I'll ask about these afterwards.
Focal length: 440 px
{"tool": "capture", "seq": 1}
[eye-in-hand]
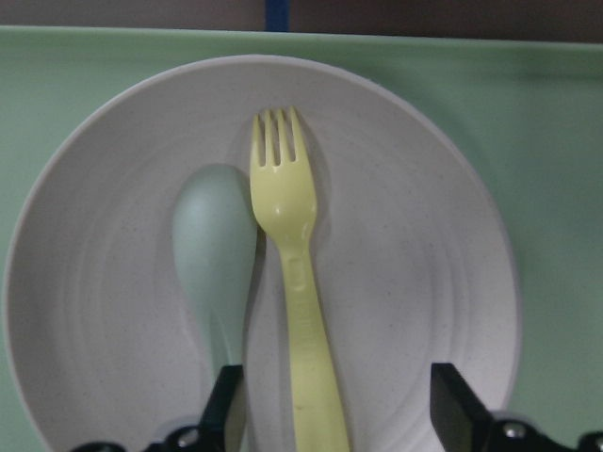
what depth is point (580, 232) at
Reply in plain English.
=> The camera is 18.5 centimeters from point (580, 232).
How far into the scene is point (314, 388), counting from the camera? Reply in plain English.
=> Maybe 17.9 centimeters.
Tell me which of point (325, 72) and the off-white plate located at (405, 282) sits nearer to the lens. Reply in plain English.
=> Point (325, 72) is closer to the camera.
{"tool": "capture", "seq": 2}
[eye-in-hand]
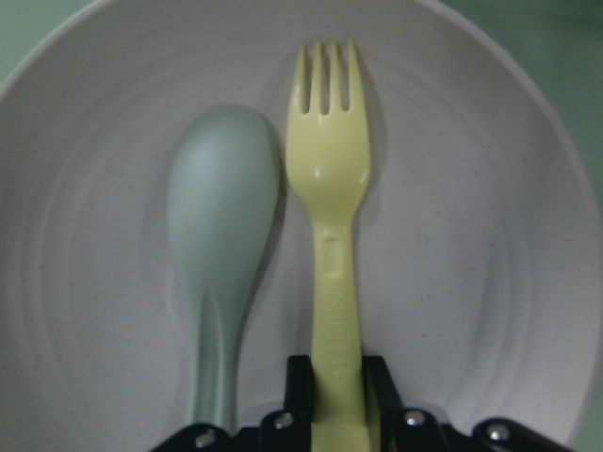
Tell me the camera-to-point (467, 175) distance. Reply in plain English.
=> That's 13.9 centimeters.
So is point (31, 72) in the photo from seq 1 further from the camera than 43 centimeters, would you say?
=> no
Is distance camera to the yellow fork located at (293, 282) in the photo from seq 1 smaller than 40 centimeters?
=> yes
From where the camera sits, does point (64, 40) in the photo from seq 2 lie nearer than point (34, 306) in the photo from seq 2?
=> yes
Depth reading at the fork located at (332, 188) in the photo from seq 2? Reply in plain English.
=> Roughly 13.8 centimeters from the viewpoint.
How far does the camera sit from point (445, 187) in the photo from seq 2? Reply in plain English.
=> About 14.1 centimeters.
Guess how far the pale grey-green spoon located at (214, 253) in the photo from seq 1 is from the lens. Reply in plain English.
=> The depth is 17.2 centimeters.
